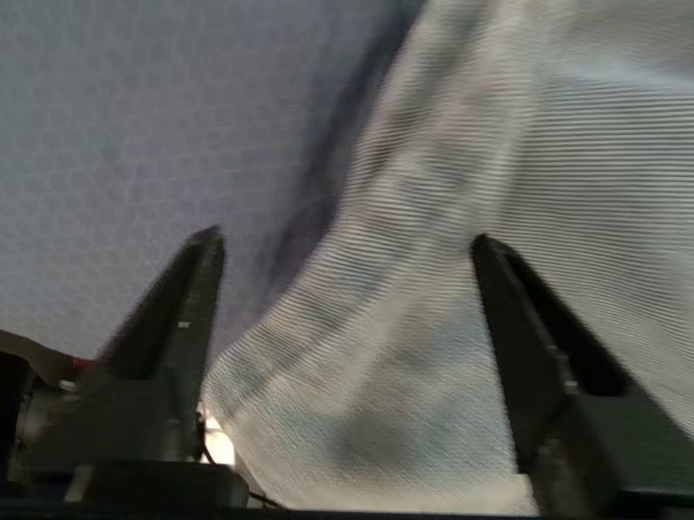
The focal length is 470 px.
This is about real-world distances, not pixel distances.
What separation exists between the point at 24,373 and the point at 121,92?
22.19 inches

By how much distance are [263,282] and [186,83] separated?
0.078m

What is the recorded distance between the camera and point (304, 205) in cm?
17.6

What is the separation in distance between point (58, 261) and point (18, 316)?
0.035 meters

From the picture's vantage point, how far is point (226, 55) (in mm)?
155

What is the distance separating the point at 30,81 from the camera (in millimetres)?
146

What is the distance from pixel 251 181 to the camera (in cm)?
17.0

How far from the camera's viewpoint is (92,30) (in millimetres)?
145

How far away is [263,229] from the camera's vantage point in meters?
0.176

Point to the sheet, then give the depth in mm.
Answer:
[24,144], 153 mm

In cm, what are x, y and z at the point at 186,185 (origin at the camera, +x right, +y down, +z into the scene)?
(-5.9, -2.7, 16.6)

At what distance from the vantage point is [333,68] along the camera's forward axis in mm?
163

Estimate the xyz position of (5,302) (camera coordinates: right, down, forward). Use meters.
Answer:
(-0.140, 0.018, 0.178)

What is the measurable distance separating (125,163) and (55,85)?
3.3 centimetres

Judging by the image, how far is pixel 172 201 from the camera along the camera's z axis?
167 millimetres
